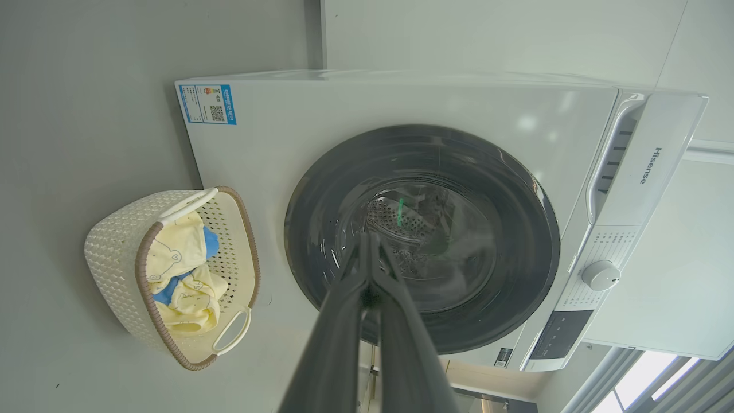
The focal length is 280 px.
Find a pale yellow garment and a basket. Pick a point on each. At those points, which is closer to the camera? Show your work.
Pale yellow garment: at (190, 316), depth ≈ 49.6 cm
Basket: at (121, 237), depth ≈ 36.4 cm
Depths: 36.4 < 49.6
Closer: basket
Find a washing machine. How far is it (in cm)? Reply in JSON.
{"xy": [503, 170], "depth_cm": 42.2}
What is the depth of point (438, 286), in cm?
61.5
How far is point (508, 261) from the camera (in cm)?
50.8
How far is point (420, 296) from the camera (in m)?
0.626
